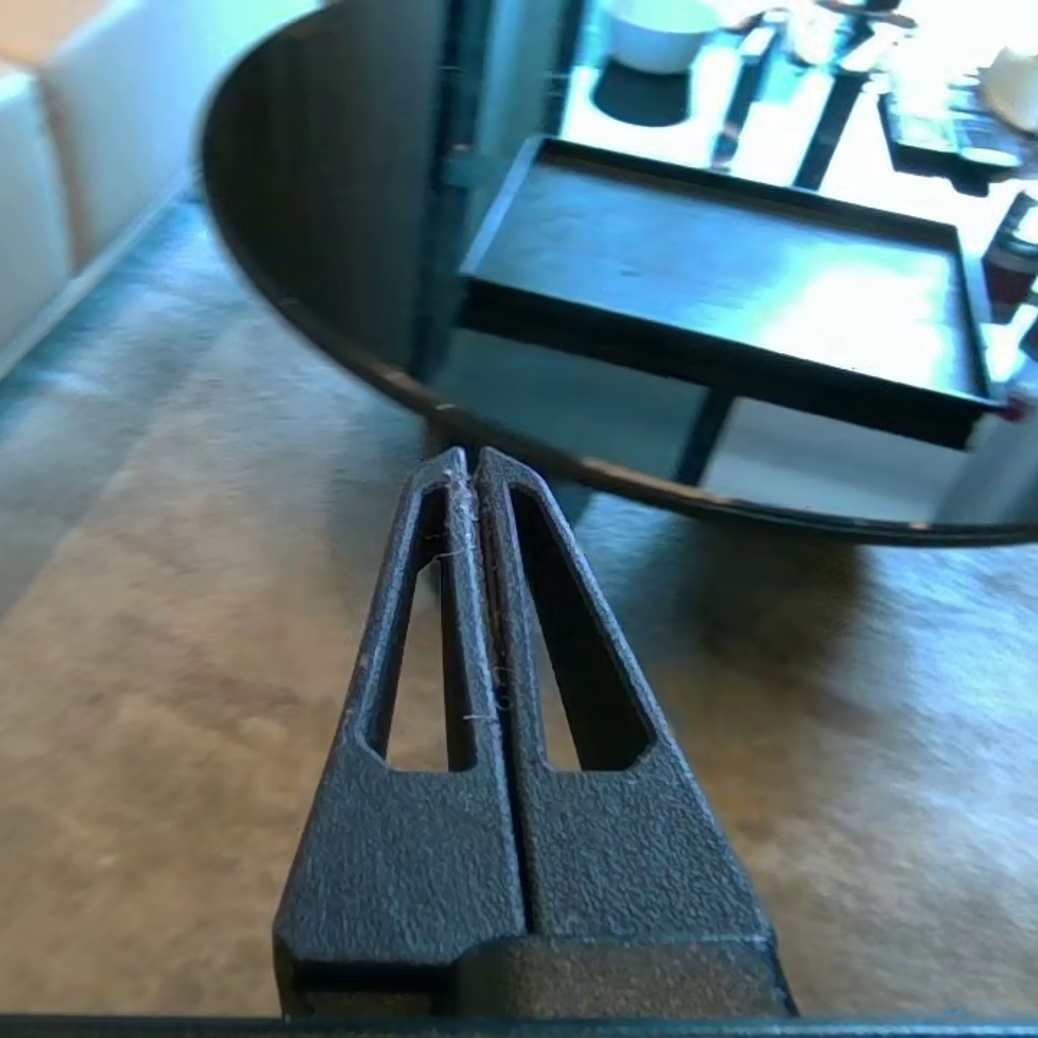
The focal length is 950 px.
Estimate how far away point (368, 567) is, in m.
1.017
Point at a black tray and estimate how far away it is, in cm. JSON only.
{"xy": [772, 293], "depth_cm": 68.7}
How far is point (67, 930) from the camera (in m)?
0.783
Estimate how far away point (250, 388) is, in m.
1.266
